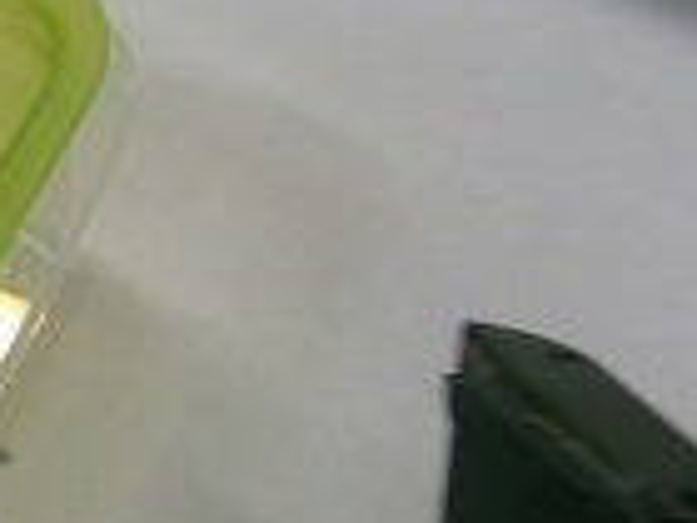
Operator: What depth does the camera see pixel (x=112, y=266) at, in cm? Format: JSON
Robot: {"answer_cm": 17.7}
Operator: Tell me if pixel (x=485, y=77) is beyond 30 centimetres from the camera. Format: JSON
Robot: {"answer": false}
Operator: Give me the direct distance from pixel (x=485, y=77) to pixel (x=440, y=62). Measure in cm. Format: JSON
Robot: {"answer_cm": 0.8}
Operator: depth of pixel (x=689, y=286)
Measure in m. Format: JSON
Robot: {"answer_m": 0.175}
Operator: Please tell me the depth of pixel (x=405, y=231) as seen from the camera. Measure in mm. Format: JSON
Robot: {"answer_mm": 181}
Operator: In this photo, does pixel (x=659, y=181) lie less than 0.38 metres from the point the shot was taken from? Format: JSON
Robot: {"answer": true}
